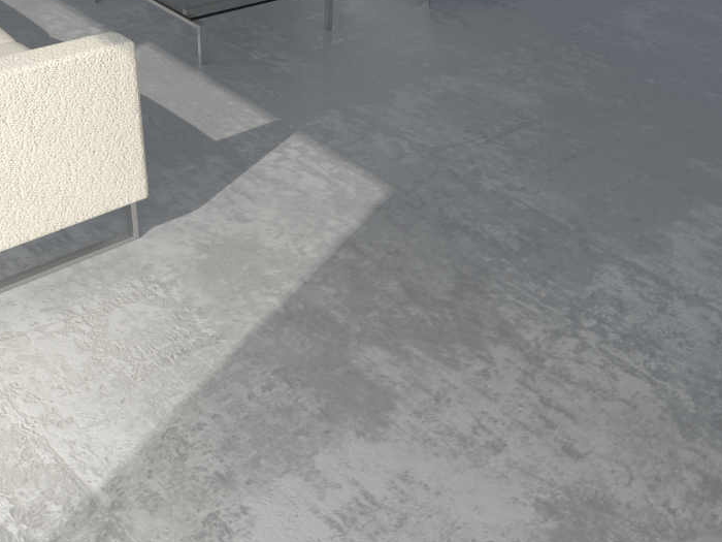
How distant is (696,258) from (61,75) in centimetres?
181

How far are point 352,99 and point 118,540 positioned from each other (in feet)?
6.57

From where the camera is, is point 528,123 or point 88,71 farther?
point 528,123

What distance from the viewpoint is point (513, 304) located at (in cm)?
244

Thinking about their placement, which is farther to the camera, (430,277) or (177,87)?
(177,87)

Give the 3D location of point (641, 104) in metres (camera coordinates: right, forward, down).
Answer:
(1.09, 3.51, -0.65)

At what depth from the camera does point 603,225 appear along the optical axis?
9.14 ft

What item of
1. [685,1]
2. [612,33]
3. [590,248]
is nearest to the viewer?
[590,248]

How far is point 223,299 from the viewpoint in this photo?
7.82ft

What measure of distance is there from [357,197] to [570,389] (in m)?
0.97

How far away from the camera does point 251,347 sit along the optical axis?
7.36 ft

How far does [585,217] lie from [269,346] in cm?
114

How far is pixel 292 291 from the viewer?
2.43 m

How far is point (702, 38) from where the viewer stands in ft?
13.5

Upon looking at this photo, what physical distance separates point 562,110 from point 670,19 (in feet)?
4.25

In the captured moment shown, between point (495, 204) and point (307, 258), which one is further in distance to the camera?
point (495, 204)

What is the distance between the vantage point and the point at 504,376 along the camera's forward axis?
7.25ft

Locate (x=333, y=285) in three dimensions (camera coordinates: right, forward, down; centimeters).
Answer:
(-7, 246, 4)

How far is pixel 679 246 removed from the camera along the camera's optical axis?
8.92 feet

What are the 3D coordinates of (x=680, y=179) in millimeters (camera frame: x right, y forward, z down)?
(1086, 3051, -313)

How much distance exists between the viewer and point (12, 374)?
2127 millimetres

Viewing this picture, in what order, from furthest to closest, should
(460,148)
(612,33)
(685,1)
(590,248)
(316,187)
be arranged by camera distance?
(685,1)
(612,33)
(460,148)
(316,187)
(590,248)

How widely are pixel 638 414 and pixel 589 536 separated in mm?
402
